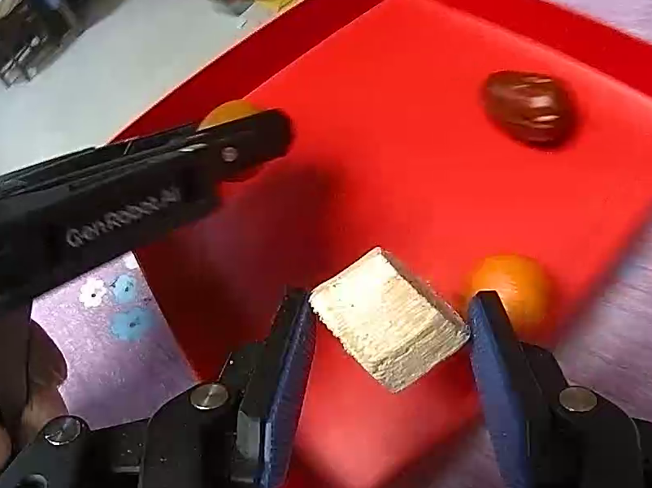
<question>How much jaw opening does the pale cut chunk @ x=383, y=313 require? (in mm)</question>
<answer>31 mm.</answer>
<question>I'm trying to tell which is farther from the camera, the pale cut chunk @ x=383, y=313 or the red tray @ x=378, y=67.</question>
<answer>The red tray.</answer>
<question>How far are the pale cut chunk @ x=383, y=313 and the red tray @ x=378, y=67 from each other? (in mm)</question>
<answer>199 mm.</answer>
